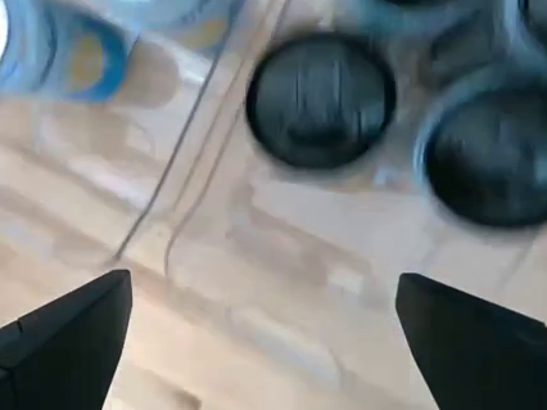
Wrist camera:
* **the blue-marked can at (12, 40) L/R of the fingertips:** Left
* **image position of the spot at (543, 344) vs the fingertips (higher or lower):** Lower
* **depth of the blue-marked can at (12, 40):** 8.3 in
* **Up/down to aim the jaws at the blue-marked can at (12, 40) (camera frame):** Up
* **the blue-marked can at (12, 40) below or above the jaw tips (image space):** Above
